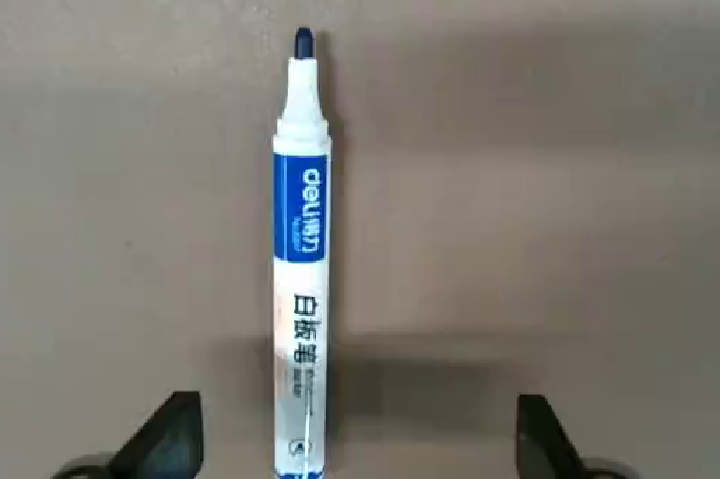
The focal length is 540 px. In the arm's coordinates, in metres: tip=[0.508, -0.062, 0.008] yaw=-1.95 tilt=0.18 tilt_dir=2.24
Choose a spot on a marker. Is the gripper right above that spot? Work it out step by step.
Marker: pixel (298, 274)
Going straight down, the gripper lands at: (367, 384)
Offset right in the image ~ -0.016 m
Offset up in the image ~ 0.039 m
Image right, in the arm's axes = (cos(yaw), sin(yaw)) = (cos(-1.95), sin(-1.95)) = (-0.370, -0.929)
Image up, in the arm's axes = (-sin(yaw), cos(yaw)) = (0.929, -0.370)
Move = offset right * image right + offset up * image up = -0.016 * (-0.370, -0.929) + 0.039 * (0.929, -0.370) = (0.042, 0.000) m
Goal = tip + move = (0.508, -0.062) + (0.042, 0.000) = (0.550, -0.062) m
Distance to move = sqrt(0.042**2 + 0.000**2) = 0.042 m
Lined up (within 0.02 m)? 0.042 >= 0.02, so no
